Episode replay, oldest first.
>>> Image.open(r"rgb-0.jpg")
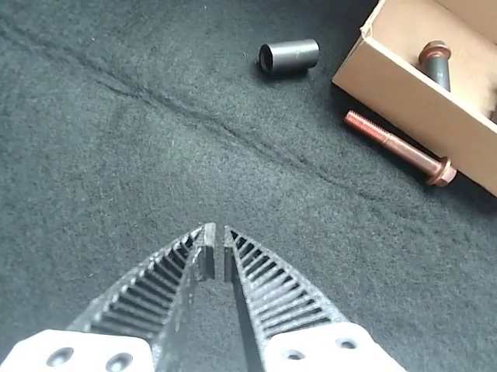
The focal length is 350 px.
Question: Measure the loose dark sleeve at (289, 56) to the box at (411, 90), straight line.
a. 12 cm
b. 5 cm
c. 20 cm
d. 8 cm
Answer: d

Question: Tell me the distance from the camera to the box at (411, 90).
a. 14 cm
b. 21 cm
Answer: b

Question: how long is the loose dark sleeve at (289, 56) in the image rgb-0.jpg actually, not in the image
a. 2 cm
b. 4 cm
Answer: b

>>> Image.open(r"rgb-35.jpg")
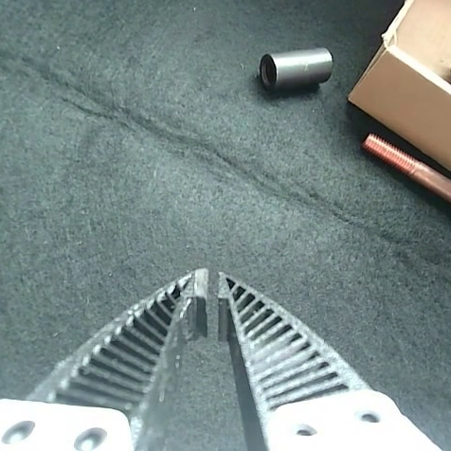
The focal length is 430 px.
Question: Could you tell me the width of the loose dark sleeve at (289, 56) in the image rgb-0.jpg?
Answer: 2 cm.

